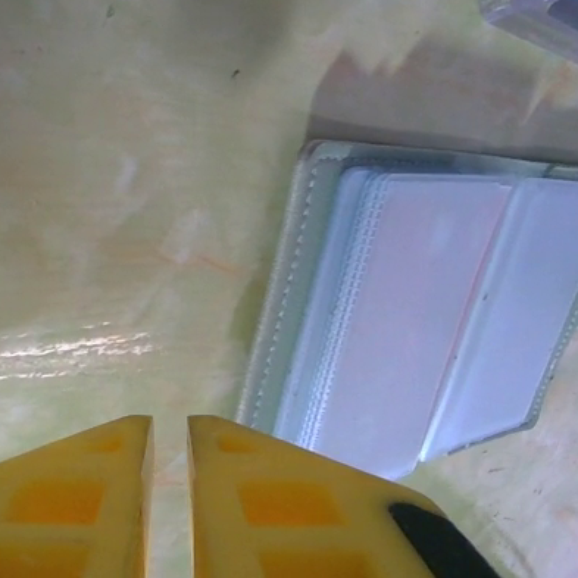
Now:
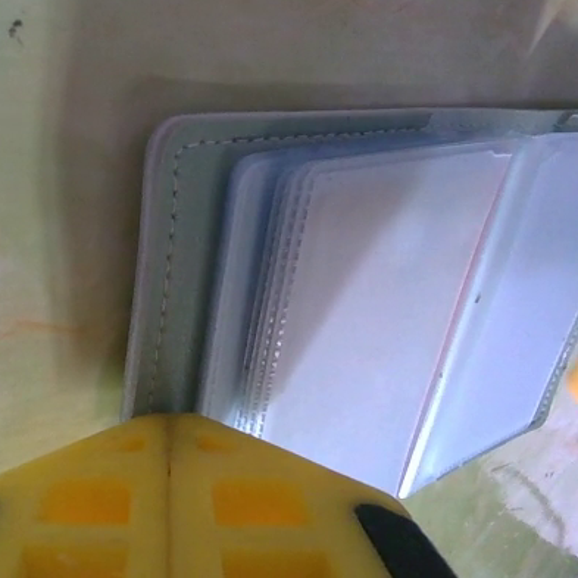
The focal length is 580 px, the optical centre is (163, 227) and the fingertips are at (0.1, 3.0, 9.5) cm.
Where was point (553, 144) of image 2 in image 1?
[541, 185]
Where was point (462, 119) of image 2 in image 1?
[478, 162]
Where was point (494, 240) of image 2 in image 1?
[499, 252]
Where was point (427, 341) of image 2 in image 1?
[445, 324]
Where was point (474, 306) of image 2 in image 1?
[482, 303]
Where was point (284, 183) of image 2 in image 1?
[370, 184]
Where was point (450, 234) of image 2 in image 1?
[467, 240]
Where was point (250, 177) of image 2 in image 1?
[351, 180]
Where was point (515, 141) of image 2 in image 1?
[514, 179]
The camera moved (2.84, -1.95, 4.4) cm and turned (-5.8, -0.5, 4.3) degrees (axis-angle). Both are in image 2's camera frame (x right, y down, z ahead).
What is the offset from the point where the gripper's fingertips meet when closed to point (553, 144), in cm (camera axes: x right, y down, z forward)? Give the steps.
Same point in image 1: (541, 185)
Lens distortion: small
Corrected for the turn = (541, 185) rotated by (5.8, 0.5, -4.3) degrees = (548, 96)
Shift in y = 96 - 144 = -48 px
Pixels from centre = 96 - 227 = -131 px
Depth = (focal length * move down - pixels from centre * move ahead) / shift = (580 * (-1.95) - (-131) * 4.4) / (-48) = (-1131 - (-576.4)) / (-48) = -554.6 / (-48) = 11.6 cm
Right of the camera = (x - centre x) * depth / focal length = (553 - 163) * 11.6 / 580 = 7.8 cm
Down from the camera = (y - centre y) * depth / focal length = (144 - 227) * 11.6 / 580 = -1.7 cm
From the fingertips = (right, down, depth) - fingertips = (7.8, -1.7, 11.6) - (0.1, 3.0, 9.5) = (7.7, -4.7, 2.1) cm
Would the fingertips close on that exact spot? no
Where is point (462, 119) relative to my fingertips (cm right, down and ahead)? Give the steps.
Same point in image 1: (478, 162)
Lens distortion: small
Corrected for the turn = (478, 162) rotated by (5.8, 0.5, -4.3) degrees = (482, 77)
Shift in y = 77 - 119 = -42 px
Pixels from centre = 77 - 227 = -150 px
Depth = (focal length * move down - pixels from centre * move ahead) / shift = (580 * (-1.95) - (-150) * 4.4) / (-42) = (-1131 - (-660)) / (-42) = -471 / (-42) = 11.2 cm
Right of the camera = (x - centre x) * depth / focal length = (462 - 163) * 11.2 / 580 = 5.8 cm
Down from the camera = (y - centre y) * depth / focal length = (119 - 227) * 11.2 / 580 = -2.1 cm
From the fingertips = (right, down, depth) - fingertips = (5.8, -2.1, 11.2) - (0.1, 3.0, 9.5) = (5.7, -5.1, 1.7) cm
Would the fingertips close on that exact spot? no
